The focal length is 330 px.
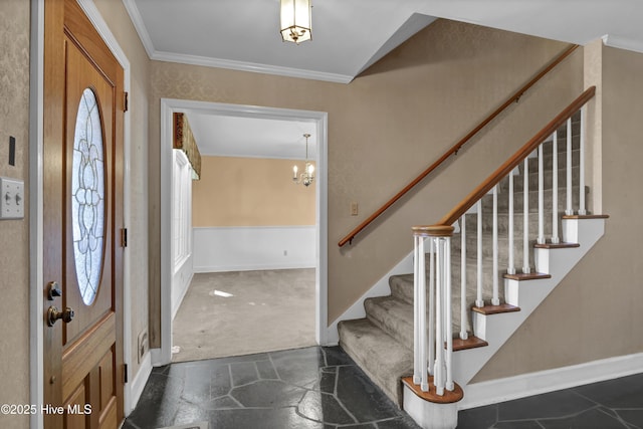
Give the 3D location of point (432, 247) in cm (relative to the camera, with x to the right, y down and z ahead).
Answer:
(63, 19, 188)

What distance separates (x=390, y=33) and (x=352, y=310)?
2.27 meters

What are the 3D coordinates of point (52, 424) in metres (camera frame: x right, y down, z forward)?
(-0.90, 0.70, 1.11)

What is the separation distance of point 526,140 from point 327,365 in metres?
3.17

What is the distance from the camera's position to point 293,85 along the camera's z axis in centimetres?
291

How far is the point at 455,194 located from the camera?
11.2 ft

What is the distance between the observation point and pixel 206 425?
5.99 ft

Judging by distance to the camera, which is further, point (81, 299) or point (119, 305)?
point (119, 305)

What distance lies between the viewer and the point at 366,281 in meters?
3.08

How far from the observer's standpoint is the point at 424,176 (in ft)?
10.5

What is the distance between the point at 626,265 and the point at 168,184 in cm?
356

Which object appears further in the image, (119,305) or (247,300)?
(247,300)

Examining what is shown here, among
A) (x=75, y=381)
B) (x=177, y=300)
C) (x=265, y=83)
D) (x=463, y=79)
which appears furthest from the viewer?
(x=177, y=300)

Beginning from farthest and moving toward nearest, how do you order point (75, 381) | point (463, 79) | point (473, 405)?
point (463, 79) > point (473, 405) > point (75, 381)

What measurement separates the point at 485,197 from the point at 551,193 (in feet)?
2.40

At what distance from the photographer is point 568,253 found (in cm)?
226

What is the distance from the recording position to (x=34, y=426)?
3.20ft

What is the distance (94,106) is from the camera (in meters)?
1.53

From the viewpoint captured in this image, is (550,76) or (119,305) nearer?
(119,305)

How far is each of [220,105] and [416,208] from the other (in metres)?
2.03

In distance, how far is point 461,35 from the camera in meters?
3.38

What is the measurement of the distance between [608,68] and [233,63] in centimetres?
288

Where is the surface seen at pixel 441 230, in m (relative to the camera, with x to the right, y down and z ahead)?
(0.65, 0.09, 1.80)
